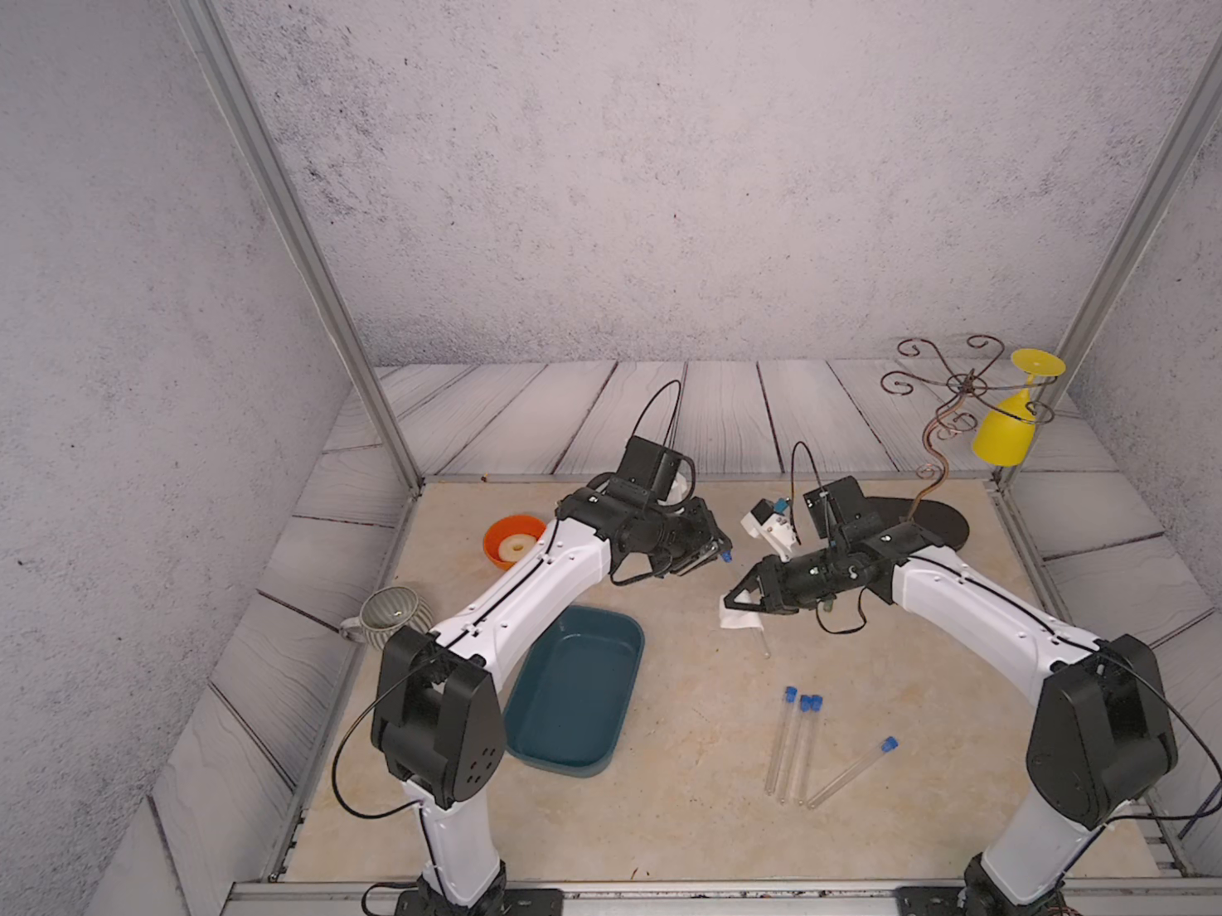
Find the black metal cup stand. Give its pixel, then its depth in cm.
(964, 391), 92.0 cm
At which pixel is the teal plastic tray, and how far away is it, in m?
(570, 698), 0.940 m
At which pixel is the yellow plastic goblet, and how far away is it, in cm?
(1003, 435), 98.8 cm
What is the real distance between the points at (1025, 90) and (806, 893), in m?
1.040
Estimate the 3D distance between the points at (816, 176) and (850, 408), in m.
0.419
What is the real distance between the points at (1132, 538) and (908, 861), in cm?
58.0
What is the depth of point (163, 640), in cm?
66.2
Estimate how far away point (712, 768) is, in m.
0.874
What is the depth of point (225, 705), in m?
0.755
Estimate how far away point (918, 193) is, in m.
0.876
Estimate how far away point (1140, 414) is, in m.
0.917
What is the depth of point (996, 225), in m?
0.906
